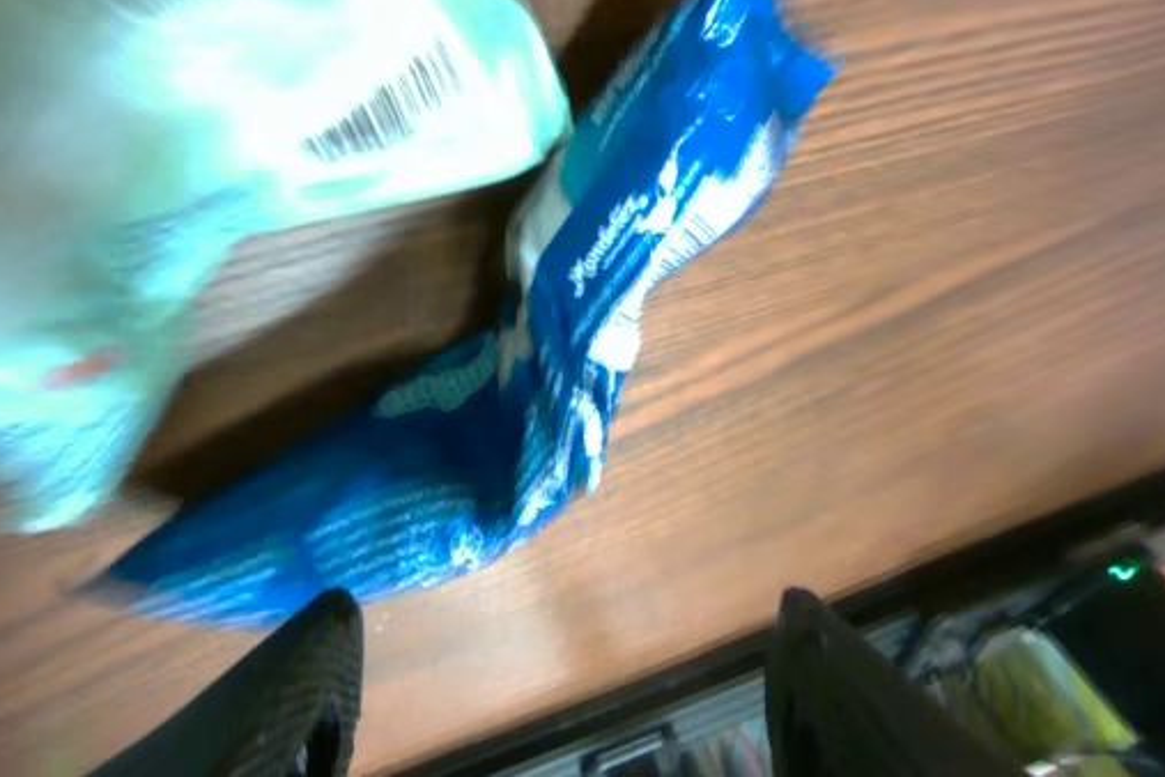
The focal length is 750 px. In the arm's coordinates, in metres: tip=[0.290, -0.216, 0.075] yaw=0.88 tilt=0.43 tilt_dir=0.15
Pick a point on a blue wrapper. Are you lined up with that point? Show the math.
Blue wrapper: at (430, 481)
Going straight down, the gripper lands at: (421, 271)
Gap right in the image: about -0.007 m
Gap up in the image: about -0.026 m
Image right, in the arm's axes = (cos(yaw), sin(yaw)) = (cos(0.88), sin(0.88)) = (0.637, 0.771)
Image up, in the arm's axes = (-sin(yaw), cos(yaw)) = (-0.771, 0.637)
Move = gap right * image right + gap up * image up = -0.007 * (0.637, 0.771) + (-0.026) * (-0.771, 0.637) = (0.016, -0.022) m
Goal = tip + move = (0.290, -0.216) + (0.016, -0.022) = (0.306, -0.238) m
Distance to move = sqrt(0.016^2 + (-0.022)^2) = 0.027 m
Lined up (within 0.02 m)? 0.027 >= 0.02, so no
